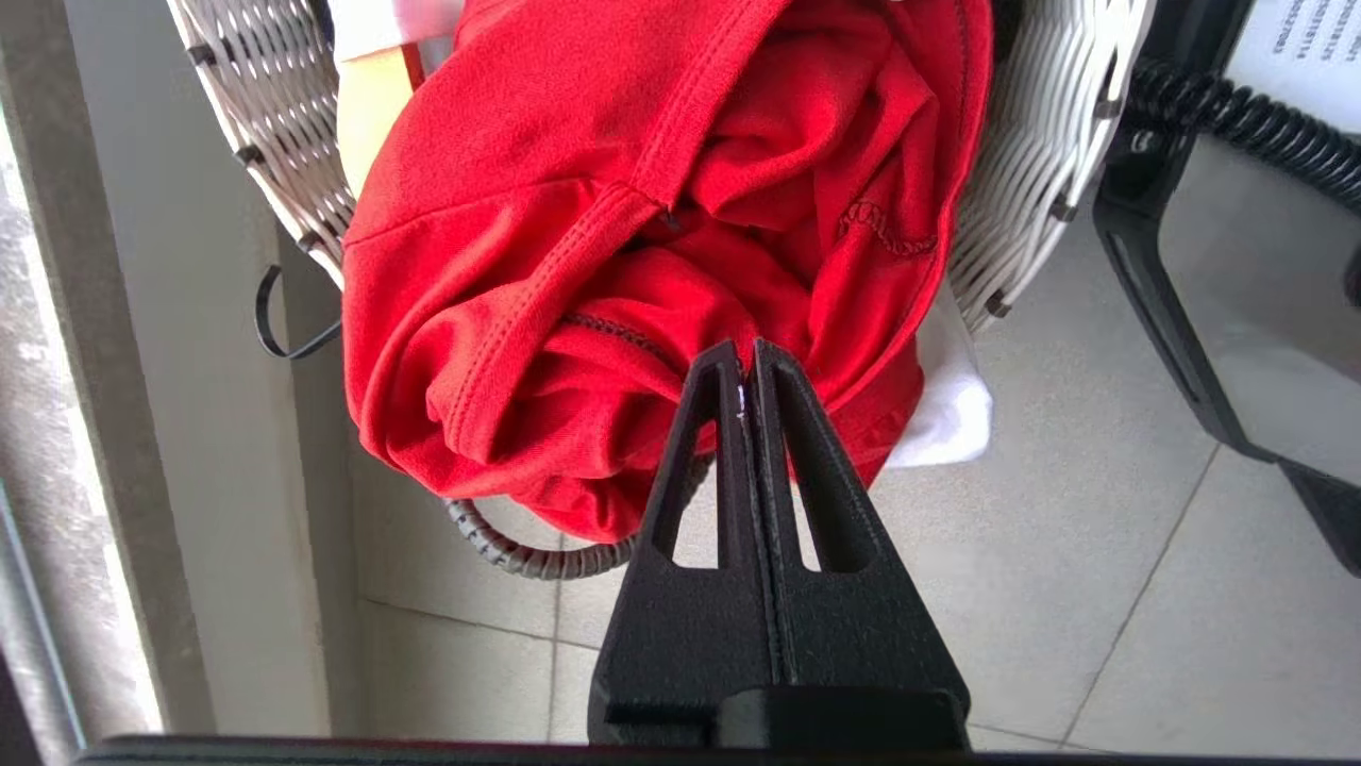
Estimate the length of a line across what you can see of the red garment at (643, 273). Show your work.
True span ≈ 18.7 cm
Edges: (345, 273), (943, 273)
Span in the image = 943 - 345 = 598 px
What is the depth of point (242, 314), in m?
0.548
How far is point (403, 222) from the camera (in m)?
0.206
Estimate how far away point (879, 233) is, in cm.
21.7
